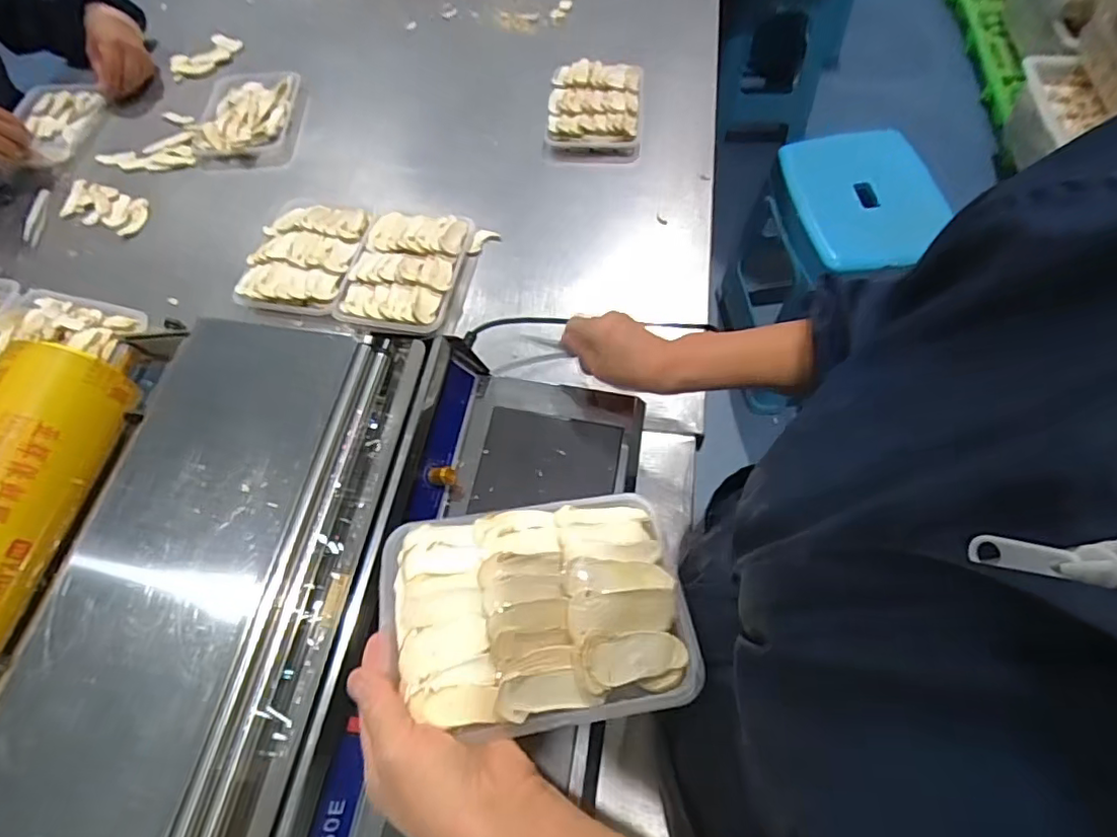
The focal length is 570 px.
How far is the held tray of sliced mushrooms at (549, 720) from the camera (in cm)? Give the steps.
Endpoints: (380, 633), (681, 591)
True span ≈ 18.5 cm
Span in the image = √((681 − 380)² + (633 − 591)²) = 304 px
Distance from the camera = focal length × true span / span in the image = 570 × 18.5 / 304 = 34.7 cm
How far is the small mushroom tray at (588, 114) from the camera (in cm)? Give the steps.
Endpoints: (587, 58), (587, 156)
True span ≈ 14.2 cm
Span in the image = 156 − 58 = 98 px
Distance from the camera = focal length × true span / span in the image = 570 × 14.2 / 98 = 82.6 cm
